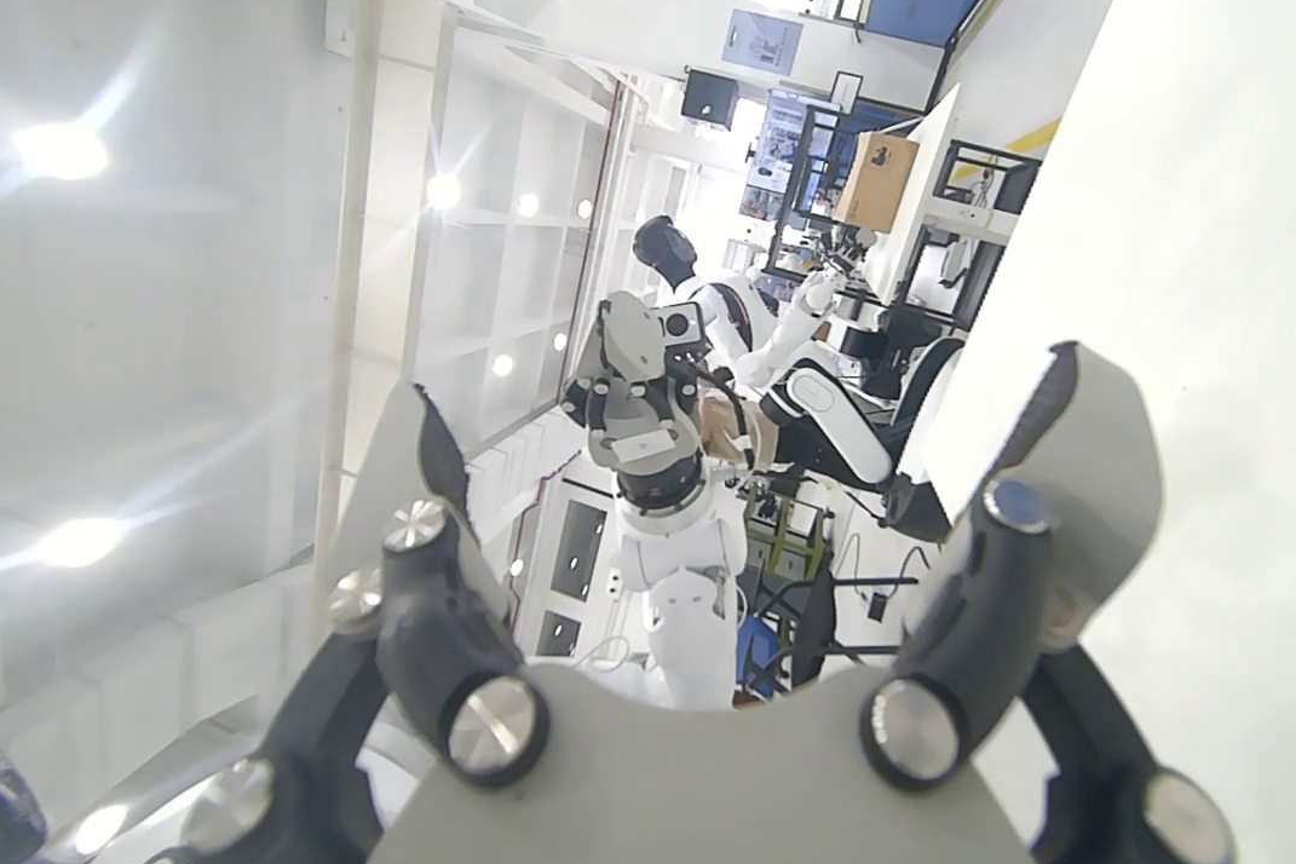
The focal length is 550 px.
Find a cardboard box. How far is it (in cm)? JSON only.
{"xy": [885, 159], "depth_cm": 170.1}
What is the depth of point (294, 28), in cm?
311.4
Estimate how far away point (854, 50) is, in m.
4.788
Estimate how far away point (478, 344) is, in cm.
484.8
